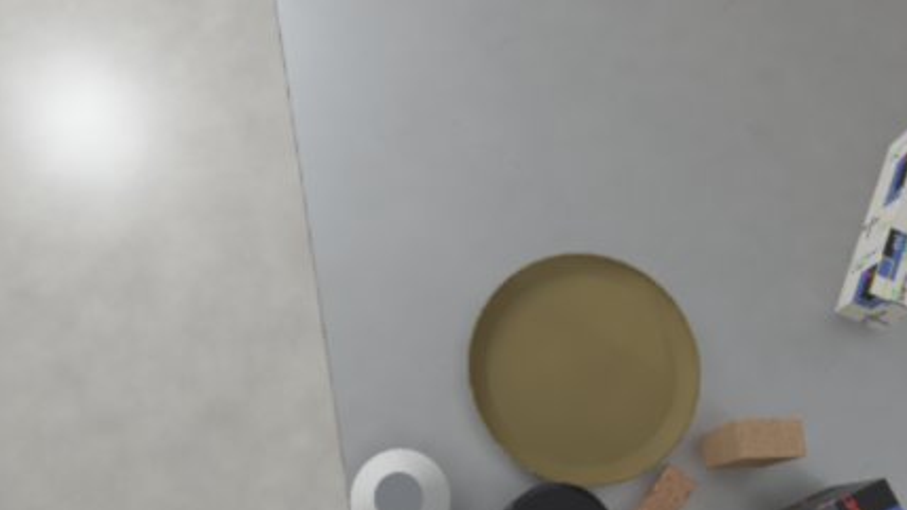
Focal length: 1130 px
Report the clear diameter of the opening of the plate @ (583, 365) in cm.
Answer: 16.8
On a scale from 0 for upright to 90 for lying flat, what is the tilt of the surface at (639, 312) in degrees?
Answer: 89
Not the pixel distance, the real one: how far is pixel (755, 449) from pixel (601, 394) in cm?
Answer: 13.5
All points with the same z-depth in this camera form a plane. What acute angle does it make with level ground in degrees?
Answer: 14
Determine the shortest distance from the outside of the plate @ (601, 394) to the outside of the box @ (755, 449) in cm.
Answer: 1.2
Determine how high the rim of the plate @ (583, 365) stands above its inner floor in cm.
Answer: 1.2
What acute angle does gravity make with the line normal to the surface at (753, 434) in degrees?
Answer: 0
